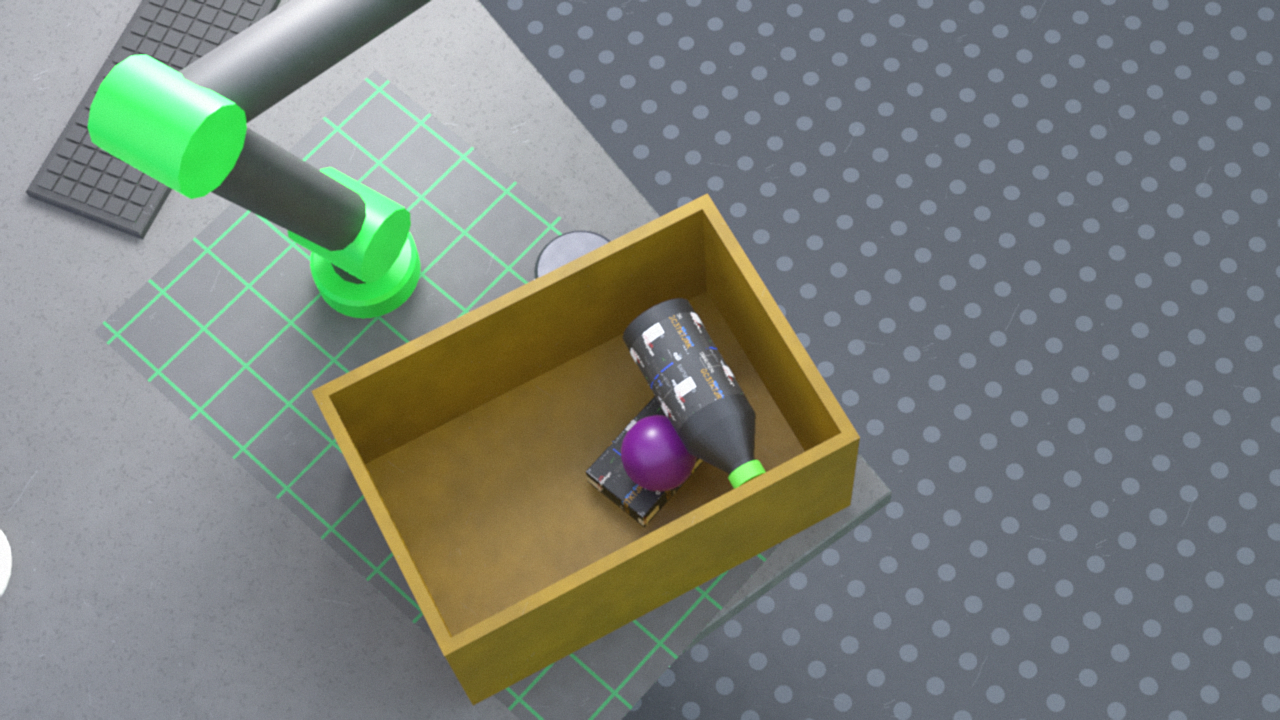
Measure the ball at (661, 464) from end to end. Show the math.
True span ≈ 6.5 cm
Edges: (633, 426), (677, 486)
Span in the image = √((677 − 633)² + (486 − 426)²) = 74 px
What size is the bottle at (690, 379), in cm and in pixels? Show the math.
True span ≈ 17.2 cm
Edges: (649, 309), (750, 480)
Span in the image = √((750 − 649)² + (480 − 309)²) = 199 px
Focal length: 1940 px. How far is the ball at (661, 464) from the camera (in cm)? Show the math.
Distance = focal length × true span ÷ span in the image = 1940 × 6.5 ÷ 74 = 170.4 cm
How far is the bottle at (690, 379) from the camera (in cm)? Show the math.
Distance = focal length × true span ÷ span in the image = 1940 × 17.2 ÷ 199 = 167.7 cm
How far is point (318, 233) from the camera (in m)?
1.677
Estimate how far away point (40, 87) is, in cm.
197.2
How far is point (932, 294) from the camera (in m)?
2.716
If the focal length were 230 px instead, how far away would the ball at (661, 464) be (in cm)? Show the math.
Distance = focal length × true span ÷ span in the image = 230 × 6.5 ÷ 74 = 20.2 cm
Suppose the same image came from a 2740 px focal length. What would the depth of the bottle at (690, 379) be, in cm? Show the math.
Distance = focal length × true span ÷ span in the image = 2740 × 17.2 ÷ 199 = 236.8 cm
